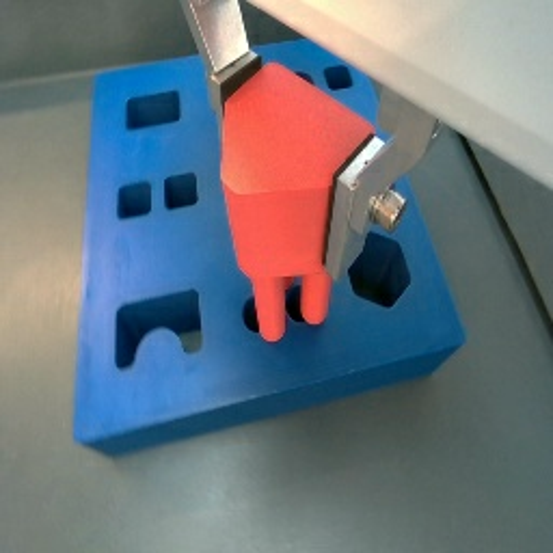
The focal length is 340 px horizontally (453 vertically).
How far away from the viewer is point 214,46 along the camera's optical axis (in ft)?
0.421

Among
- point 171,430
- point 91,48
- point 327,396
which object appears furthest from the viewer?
point 91,48

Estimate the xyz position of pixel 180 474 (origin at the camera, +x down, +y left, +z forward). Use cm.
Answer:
(9.6, 5.8, 21.7)

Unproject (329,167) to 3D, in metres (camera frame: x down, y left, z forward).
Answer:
(-0.027, -0.020, 0.113)

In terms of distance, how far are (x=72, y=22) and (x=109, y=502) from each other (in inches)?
13.07

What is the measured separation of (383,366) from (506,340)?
12.7 centimetres

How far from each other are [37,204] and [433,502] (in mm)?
355

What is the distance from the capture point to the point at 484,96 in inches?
2.42

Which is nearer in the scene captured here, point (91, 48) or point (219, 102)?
point (219, 102)

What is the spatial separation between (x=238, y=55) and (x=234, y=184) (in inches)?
1.96

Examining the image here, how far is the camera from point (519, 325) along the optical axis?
10.16 inches

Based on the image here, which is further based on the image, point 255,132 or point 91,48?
point 91,48

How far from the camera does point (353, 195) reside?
107mm

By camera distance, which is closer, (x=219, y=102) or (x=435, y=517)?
(x=219, y=102)

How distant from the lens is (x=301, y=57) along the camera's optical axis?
0.958 feet

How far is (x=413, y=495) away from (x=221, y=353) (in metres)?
0.141

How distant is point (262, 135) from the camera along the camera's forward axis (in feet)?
0.403

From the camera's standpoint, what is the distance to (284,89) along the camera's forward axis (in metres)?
0.134

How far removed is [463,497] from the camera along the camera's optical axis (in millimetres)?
214

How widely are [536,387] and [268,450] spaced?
0.195 m

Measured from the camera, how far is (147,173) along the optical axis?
0.243 m

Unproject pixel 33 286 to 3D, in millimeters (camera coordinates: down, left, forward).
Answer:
(6, 188, 265)

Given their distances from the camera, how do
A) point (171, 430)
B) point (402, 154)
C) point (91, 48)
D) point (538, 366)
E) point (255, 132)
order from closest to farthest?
point (402, 154), point (255, 132), point (171, 430), point (538, 366), point (91, 48)
